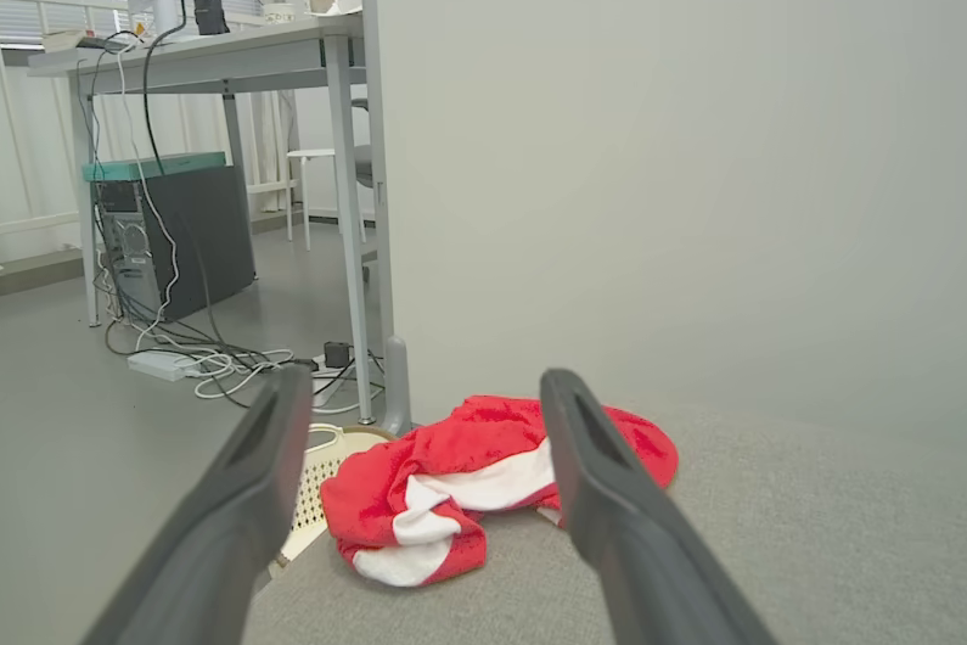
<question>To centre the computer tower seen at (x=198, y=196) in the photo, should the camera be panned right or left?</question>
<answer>left</answer>
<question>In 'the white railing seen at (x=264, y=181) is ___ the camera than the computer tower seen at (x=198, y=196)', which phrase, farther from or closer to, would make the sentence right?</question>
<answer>farther from</answer>
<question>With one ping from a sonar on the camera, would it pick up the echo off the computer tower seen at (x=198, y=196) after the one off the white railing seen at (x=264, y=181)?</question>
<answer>no</answer>
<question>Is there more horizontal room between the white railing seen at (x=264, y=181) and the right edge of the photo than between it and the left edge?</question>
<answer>yes</answer>
